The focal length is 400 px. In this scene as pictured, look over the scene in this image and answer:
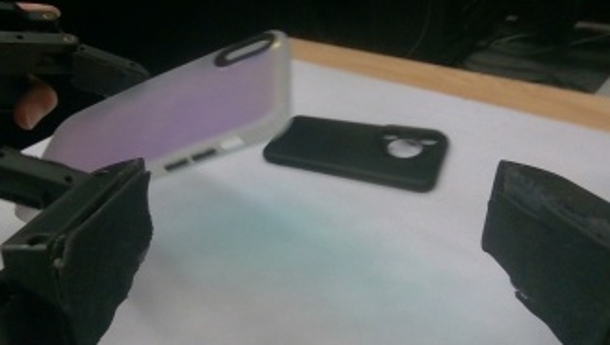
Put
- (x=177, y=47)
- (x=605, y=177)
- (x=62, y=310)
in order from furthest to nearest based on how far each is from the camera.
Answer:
(x=177, y=47)
(x=605, y=177)
(x=62, y=310)

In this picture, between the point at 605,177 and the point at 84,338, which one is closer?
the point at 84,338

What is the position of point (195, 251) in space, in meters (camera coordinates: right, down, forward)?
(-0.088, 0.063, 0.319)

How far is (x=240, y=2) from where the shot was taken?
4.650ft

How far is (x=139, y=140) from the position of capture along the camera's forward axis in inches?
6.81

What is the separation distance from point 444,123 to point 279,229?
201 mm

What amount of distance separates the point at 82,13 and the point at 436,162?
102.9 cm

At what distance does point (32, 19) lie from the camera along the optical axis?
20.1cm

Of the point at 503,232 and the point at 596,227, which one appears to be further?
the point at 503,232

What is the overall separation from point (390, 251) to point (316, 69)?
32.2 centimetres

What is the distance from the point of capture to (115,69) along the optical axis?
0.209m

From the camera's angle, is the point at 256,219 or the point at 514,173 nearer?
the point at 514,173

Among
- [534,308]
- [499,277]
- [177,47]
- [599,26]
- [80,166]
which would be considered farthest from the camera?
[599,26]

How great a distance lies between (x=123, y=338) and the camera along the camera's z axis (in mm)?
266

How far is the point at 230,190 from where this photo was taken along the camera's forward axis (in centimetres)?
37.2

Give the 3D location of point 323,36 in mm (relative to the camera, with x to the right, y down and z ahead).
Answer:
(73, -554, 1625)

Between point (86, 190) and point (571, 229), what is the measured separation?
8.8cm

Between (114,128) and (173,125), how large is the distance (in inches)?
1.68

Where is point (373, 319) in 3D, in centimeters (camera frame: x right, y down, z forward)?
(4.2, 9.1, 25.7)

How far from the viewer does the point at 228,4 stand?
54.28 inches

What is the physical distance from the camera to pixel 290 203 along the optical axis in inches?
13.70

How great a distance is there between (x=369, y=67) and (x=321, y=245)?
33.8 cm

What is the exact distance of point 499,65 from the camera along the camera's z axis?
1.760 m
